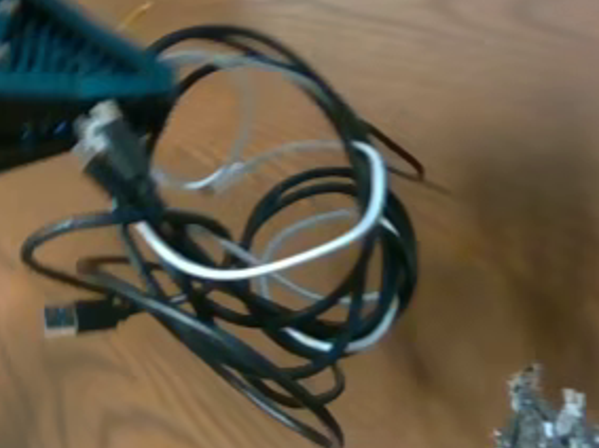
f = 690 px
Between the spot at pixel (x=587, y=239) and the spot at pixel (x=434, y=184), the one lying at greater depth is the spot at pixel (x=434, y=184).
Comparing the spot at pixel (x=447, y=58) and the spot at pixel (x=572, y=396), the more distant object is the spot at pixel (x=447, y=58).
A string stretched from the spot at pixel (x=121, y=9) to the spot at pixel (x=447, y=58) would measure 0.593 m.
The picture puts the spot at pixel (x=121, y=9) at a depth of 0.993 m.
